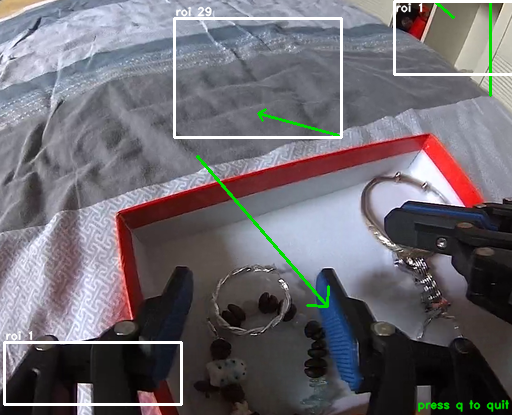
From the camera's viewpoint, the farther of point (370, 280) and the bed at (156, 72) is the bed at (156, 72).
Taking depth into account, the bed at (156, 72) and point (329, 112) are 7.2 inches apart.
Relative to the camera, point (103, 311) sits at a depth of 4.9 inches.
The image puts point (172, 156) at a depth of 7.5 inches.
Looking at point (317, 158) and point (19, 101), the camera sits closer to point (317, 158).
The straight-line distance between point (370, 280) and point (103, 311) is 5.7 inches.
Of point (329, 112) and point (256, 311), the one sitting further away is point (329, 112).
